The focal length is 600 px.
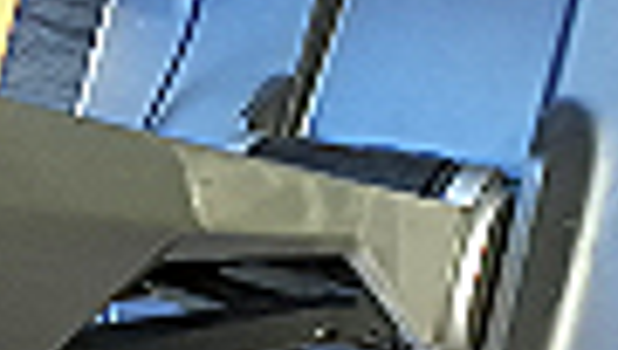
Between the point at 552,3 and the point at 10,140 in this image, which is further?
the point at 552,3

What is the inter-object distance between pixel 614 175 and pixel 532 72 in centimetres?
10.2

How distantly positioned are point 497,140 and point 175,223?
0.328 meters

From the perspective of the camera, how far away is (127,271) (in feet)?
0.441

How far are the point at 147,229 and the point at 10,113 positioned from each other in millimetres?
43

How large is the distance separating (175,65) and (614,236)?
0.374m

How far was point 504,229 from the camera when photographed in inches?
13.48

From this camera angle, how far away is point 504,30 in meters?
0.451

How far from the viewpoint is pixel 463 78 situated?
45.2 cm

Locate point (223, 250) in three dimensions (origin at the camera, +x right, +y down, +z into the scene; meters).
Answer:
(-0.025, 0.022, 0.170)

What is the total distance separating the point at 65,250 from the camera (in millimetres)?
118

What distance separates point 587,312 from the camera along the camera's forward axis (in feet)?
1.162

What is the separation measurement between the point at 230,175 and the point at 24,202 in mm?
66

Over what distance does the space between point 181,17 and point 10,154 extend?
0.466 meters

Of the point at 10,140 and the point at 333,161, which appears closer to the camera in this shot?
the point at 10,140

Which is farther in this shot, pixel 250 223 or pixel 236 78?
pixel 236 78

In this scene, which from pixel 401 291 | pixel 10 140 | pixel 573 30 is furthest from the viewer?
pixel 573 30

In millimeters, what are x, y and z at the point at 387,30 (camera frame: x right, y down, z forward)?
(61, -112, 488)

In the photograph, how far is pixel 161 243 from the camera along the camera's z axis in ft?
0.469

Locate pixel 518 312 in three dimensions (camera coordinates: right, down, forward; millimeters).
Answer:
(127, 83, 361)

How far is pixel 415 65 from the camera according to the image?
471mm

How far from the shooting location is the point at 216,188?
0.162 metres

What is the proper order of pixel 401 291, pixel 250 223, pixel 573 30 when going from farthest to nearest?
1. pixel 573 30
2. pixel 401 291
3. pixel 250 223
